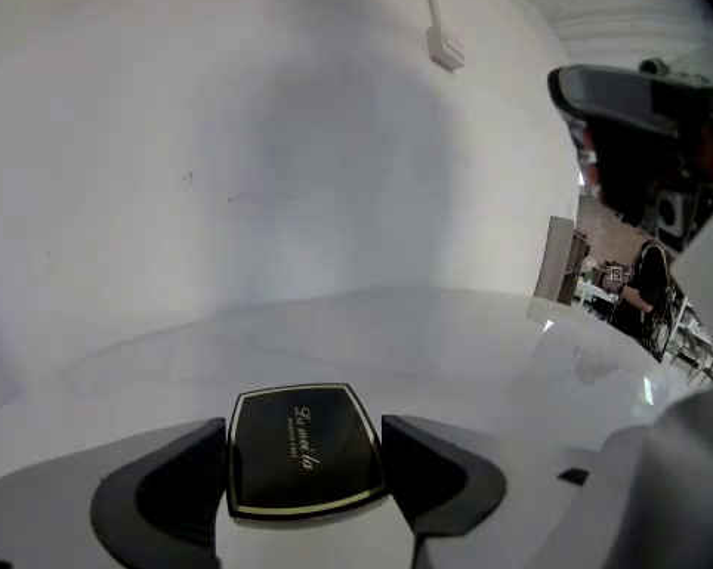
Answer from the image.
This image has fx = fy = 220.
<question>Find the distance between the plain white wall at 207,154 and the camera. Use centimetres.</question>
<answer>25.4 centimetres</answer>
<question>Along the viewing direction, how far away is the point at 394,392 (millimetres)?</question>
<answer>225 millimetres</answer>
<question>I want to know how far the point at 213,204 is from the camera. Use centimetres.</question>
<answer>28.0 centimetres</answer>
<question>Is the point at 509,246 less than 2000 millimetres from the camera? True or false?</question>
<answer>True</answer>
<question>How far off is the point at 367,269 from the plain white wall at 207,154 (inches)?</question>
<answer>14.0 inches</answer>
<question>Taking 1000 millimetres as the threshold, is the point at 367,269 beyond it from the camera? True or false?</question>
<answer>False</answer>
